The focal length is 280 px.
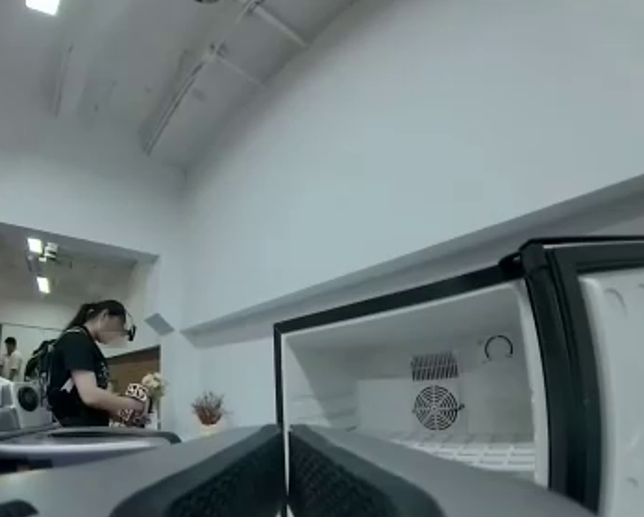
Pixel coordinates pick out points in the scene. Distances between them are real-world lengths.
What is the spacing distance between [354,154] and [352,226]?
1.101ft

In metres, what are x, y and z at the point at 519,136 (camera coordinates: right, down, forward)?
(0.623, -0.391, 0.780)

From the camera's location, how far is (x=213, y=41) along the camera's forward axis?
5.120 ft

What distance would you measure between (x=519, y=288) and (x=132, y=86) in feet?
9.528

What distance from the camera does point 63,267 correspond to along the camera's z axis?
400.3 centimetres

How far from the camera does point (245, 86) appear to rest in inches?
78.93

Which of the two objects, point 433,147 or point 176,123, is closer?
point 433,147

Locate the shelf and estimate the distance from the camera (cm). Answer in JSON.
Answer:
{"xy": [489, 462], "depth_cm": 28.3}

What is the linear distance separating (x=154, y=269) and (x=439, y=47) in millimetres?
2563

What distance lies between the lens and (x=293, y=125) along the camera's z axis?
1570 millimetres

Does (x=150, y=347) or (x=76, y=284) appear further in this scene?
(x=76, y=284)

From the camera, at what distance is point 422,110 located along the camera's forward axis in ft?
3.369

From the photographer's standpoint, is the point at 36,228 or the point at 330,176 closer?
the point at 330,176

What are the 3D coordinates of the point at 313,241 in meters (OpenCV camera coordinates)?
(-0.036, -0.075, 1.250)

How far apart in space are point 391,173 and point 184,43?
195.2 cm

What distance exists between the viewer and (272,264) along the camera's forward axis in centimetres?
140.7

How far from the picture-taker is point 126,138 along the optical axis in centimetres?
231.3

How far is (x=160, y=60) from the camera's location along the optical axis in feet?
5.886
